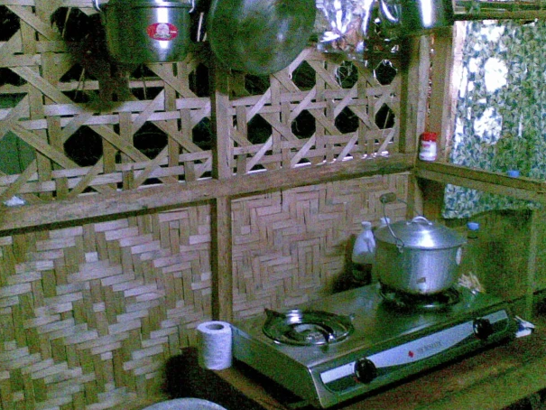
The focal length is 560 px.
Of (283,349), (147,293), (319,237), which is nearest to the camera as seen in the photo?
(283,349)

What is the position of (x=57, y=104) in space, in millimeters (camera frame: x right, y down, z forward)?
(-872, -407, 2241)

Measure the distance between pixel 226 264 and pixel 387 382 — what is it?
957 millimetres

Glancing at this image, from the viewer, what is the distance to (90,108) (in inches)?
91.0

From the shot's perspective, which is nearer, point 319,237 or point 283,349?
point 283,349

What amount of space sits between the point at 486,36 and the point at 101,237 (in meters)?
2.50

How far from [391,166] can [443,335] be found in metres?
1.15

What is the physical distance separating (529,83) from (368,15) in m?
1.44

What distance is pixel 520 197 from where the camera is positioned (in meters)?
2.84

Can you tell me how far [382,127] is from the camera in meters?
3.70

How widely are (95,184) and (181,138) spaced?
0.44m

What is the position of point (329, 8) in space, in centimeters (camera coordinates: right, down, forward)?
(28, -96, 274)

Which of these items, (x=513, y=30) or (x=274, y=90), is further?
(x=513, y=30)

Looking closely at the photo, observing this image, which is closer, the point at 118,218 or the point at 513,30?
the point at 118,218

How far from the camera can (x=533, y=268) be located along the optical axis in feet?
10.0

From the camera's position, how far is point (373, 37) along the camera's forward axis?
3034mm

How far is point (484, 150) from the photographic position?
3.52 metres

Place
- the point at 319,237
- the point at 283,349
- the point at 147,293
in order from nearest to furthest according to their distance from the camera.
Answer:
the point at 283,349
the point at 147,293
the point at 319,237

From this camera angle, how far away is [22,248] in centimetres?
227

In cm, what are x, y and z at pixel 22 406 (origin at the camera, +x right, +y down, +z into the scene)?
(-107, 86, 236)

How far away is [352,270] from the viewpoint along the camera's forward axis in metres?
3.21

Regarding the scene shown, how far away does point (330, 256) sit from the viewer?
3150 mm

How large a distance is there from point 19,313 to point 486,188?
2.35 metres
